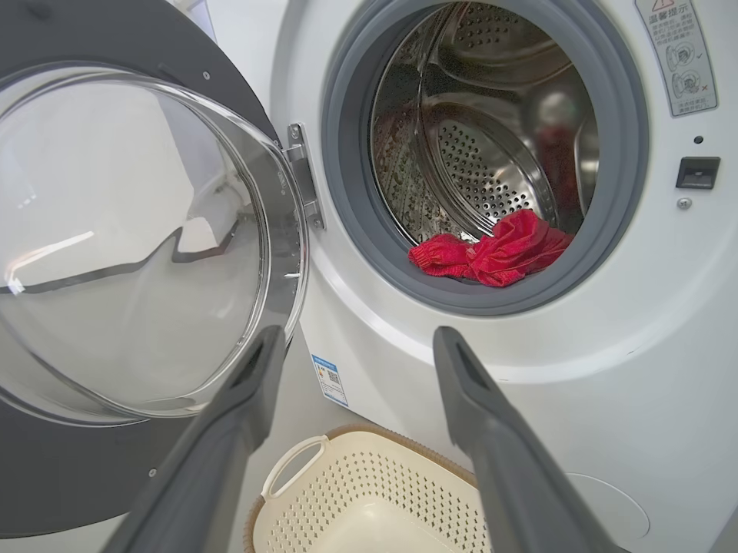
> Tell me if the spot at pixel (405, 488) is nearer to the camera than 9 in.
no
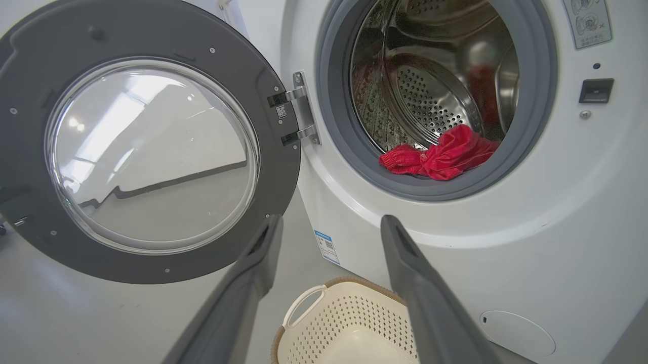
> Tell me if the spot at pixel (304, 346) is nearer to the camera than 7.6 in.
no
